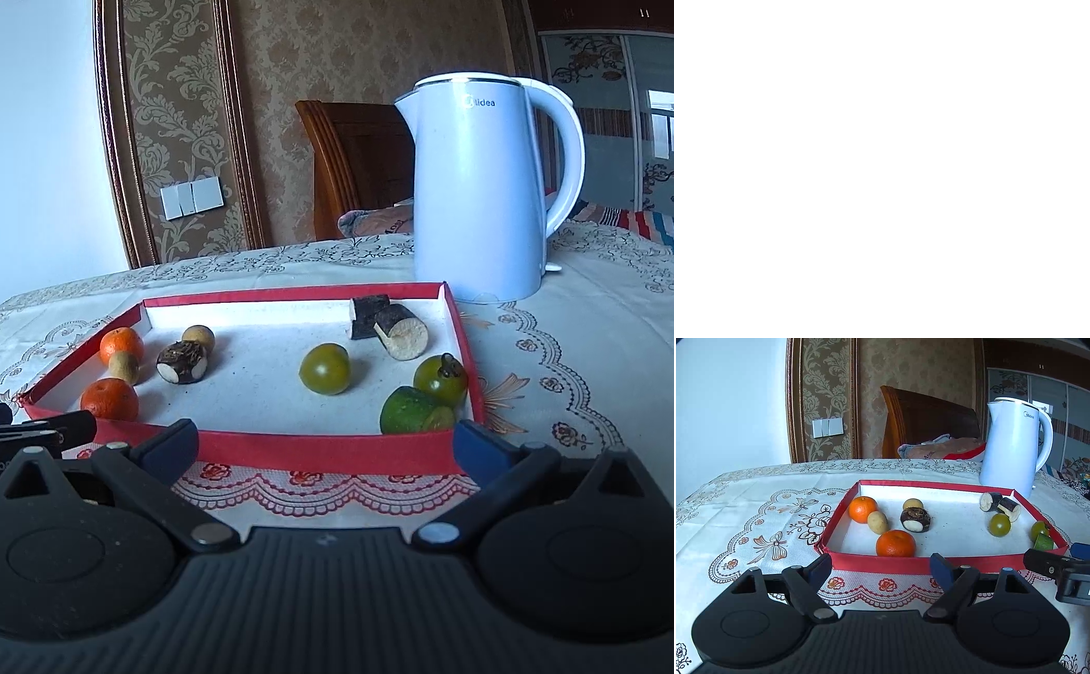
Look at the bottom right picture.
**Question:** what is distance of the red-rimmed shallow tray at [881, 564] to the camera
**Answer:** 0.19 m

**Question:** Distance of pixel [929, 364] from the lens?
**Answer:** 1.35 m

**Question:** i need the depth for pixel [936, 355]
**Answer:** 1.37 m

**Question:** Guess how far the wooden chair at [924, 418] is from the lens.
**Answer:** 1.35 m

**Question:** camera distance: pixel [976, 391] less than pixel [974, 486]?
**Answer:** No

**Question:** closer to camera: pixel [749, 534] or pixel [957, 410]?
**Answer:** Pixel [749, 534]

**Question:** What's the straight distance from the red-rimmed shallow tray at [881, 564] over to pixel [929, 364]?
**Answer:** 1.85 m

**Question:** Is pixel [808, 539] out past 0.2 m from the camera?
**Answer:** Yes

